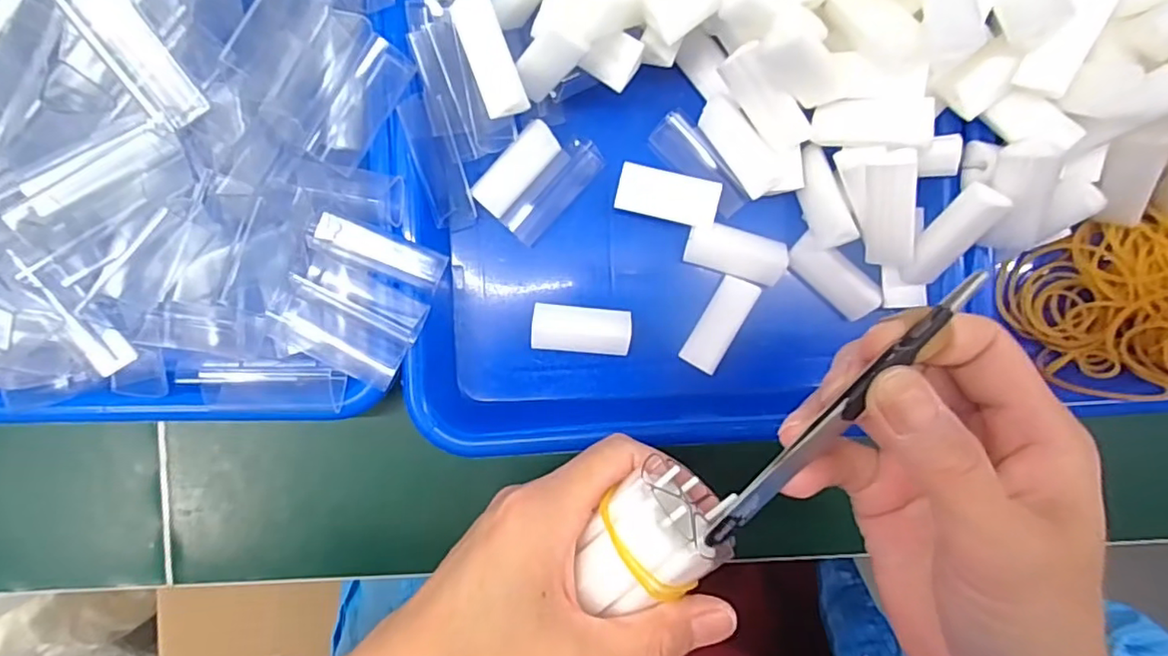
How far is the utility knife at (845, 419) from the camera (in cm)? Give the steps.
Edges: (706, 544), (992, 269)
Actual span across the line of sight ≈ 12.4 cm
Span in pixels = sqrt((992 - 706)^2 + (544 - 269)^2) = 397 px
Focal length ≈ 600 px
Depth = focal length * actual span / span in pixels = 600 * 12.4 / 397 = 18.7 cm
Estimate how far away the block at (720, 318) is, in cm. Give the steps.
Edges: (745, 281), (694, 367)
Actual span across the line of sight ≈ 4.6 cm
Span in pixels = sqrt((745 - 694)^2 + (367 - 281)^2) = 100 px
Depth = focal length * actual span / span in pixels = 600 * 4.6 / 100 = 27.6 cm
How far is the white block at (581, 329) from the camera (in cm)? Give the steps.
Edges: (531, 325), (632, 334)
Actual span across the line of sight ≈ 4.8 cm
Span in pixels = sqrt((632 - 531)^2 + (334 - 325)^2) = 101 px
Depth = focal length * actual span / span in pixels = 600 * 4.8 / 101 = 28.5 cm
